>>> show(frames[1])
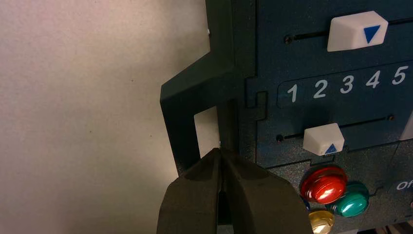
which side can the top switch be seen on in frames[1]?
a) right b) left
a)
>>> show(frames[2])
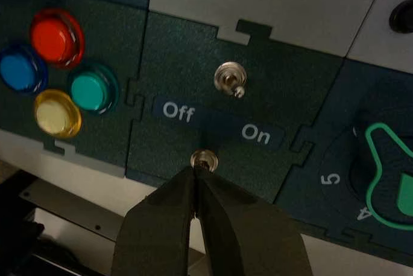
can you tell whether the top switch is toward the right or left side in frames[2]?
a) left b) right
a)
